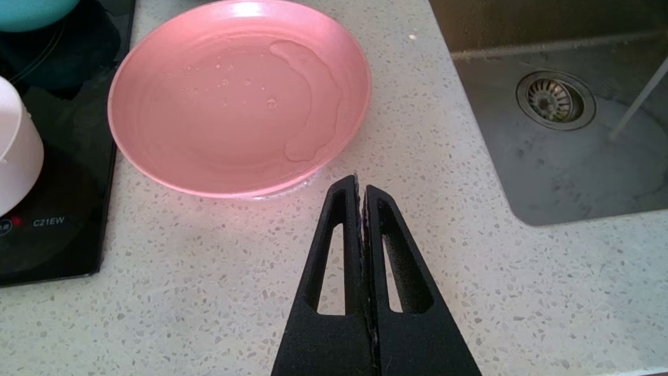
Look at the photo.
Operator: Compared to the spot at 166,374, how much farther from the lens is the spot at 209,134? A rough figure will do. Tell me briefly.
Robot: The spot at 209,134 is 73 mm farther back.
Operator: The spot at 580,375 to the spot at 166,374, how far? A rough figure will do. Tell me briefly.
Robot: Roughly 255 mm in a straight line.
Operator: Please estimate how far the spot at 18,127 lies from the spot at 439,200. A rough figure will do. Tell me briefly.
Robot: I'd say 298 mm.
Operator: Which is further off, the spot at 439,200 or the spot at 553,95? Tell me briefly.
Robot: My answer is the spot at 553,95.
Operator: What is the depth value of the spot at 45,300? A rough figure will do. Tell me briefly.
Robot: About 278 mm from the camera.
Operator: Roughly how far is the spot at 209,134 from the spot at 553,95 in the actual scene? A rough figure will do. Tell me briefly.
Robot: Around 538 mm.
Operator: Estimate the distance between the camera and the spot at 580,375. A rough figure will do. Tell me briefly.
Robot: Approximately 251 mm.
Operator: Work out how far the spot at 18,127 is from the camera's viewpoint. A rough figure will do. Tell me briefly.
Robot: Estimated at 273 mm.
